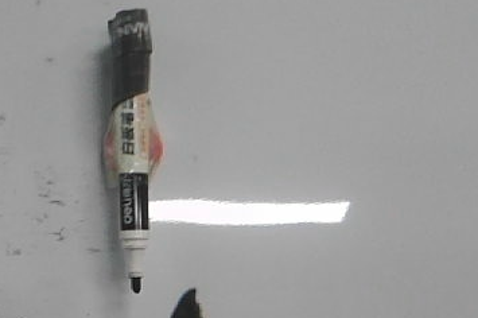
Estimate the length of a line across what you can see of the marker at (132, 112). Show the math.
Real size: about 13.4 cm
Edge pixels: (132, 10), (132, 291)
Apparent size = 291 - 10 = 281 px
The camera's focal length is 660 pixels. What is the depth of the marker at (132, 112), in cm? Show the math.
Depth = focal length * real size / apparent size = 660 * 13.4 / 281 = 31.5 cm
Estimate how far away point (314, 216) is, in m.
0.348
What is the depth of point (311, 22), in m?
0.352
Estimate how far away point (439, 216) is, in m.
0.355
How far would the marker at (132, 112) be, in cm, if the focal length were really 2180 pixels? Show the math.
Depth = focal length * real size / apparent size = 2180 * 13.4 / 281 = 104.0 cm
